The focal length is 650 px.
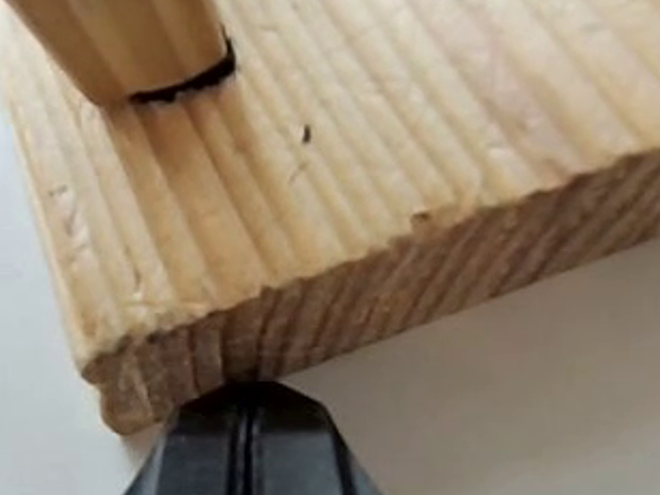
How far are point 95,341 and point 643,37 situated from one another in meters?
0.08

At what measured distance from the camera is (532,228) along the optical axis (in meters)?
0.09

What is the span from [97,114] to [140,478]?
0.05 metres

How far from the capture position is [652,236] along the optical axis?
0.11m

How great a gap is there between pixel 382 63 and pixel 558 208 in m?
0.03

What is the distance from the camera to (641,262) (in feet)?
0.34

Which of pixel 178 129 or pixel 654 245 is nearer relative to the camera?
pixel 178 129

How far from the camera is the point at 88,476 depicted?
0.277 ft

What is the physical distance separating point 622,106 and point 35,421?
0.09 metres

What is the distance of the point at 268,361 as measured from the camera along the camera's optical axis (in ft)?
0.29

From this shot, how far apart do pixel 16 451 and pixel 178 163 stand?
47mm

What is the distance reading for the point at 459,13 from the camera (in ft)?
0.31

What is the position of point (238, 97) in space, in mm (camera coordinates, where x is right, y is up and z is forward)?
(-12, 19, 88)

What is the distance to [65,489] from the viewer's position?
8.3cm

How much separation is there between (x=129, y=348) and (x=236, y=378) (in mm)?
21

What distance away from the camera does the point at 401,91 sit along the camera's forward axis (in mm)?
88

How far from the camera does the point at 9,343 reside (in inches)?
3.79

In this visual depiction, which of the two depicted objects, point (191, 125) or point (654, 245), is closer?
point (191, 125)

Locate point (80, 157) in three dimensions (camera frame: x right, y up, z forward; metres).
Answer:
(-0.032, 0.011, 0.083)

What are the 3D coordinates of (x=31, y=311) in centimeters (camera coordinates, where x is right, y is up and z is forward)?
(-4.7, -1.0, 9.9)

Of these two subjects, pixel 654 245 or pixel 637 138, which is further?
pixel 654 245
